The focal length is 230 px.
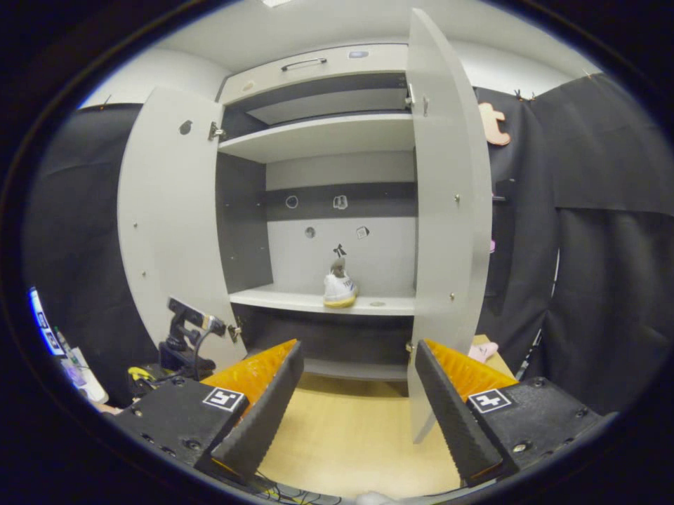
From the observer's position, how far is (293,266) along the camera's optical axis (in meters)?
0.738

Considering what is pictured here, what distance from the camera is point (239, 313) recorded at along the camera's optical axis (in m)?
0.563

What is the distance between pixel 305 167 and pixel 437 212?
0.535 metres

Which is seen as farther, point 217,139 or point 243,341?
point 243,341

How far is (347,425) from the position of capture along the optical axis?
40.0cm

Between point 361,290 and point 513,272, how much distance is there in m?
0.732

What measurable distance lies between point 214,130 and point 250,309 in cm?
57.1

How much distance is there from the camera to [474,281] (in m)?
0.143

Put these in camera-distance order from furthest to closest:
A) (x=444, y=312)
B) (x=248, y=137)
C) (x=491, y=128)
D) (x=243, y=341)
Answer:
(x=491, y=128) > (x=243, y=341) > (x=248, y=137) > (x=444, y=312)

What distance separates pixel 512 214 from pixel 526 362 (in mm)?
1016

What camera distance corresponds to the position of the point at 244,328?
572 mm

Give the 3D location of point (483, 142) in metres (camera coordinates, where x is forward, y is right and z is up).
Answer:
(0.124, 0.108, 0.098)

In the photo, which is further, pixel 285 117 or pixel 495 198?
pixel 495 198

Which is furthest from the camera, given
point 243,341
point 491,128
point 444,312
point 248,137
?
point 491,128

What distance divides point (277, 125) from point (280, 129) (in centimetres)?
34.2

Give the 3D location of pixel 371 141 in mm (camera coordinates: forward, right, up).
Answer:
(502, 81, 322)

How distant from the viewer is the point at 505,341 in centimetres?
85.0

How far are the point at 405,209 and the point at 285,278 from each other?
0.470m

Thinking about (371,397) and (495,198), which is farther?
(495,198)

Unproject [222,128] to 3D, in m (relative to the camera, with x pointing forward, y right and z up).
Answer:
(0.448, -0.310, 0.368)

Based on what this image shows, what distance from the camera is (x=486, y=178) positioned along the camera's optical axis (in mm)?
130

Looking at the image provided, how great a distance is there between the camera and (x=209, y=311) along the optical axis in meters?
0.456

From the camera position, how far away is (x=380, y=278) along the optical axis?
0.675m
